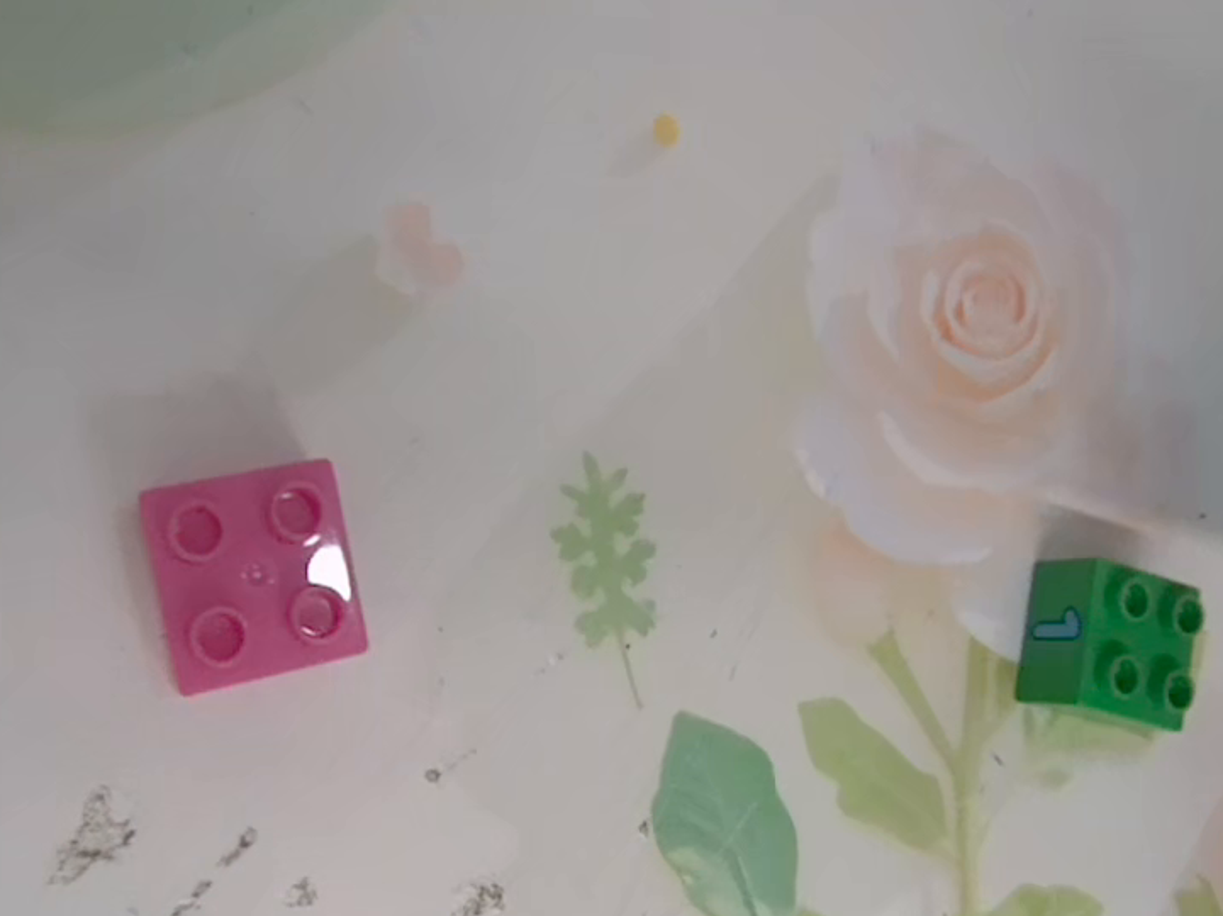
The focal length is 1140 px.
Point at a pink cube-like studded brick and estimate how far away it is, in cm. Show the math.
Position in the image: (243, 536)
Opposite edges: (159, 594), (350, 556)
Size in pixels = sqrt((350 - 159)^2 + (594 - 556)^2) = 195 px
True size: about 3.1 cm
Depth = focal length * true size / size in pixels = 1140 * 3.1 / 195 = 18.1 cm
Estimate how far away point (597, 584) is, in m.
0.229
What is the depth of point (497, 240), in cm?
22.3
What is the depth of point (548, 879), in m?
0.223
